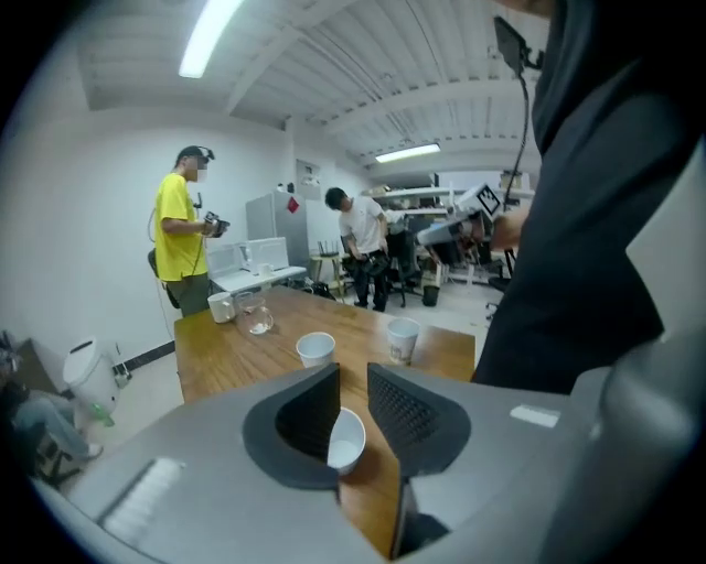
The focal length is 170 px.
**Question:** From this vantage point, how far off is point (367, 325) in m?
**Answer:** 0.51 m

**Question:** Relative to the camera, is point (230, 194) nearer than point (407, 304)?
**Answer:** yes

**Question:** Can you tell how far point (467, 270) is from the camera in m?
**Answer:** 2.95 m

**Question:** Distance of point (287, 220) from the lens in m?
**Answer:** 1.65 m

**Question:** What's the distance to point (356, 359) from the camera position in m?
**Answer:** 0.37 m

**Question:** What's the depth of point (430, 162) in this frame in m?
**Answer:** 2.90 m

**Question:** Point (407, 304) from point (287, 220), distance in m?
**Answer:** 1.83 m

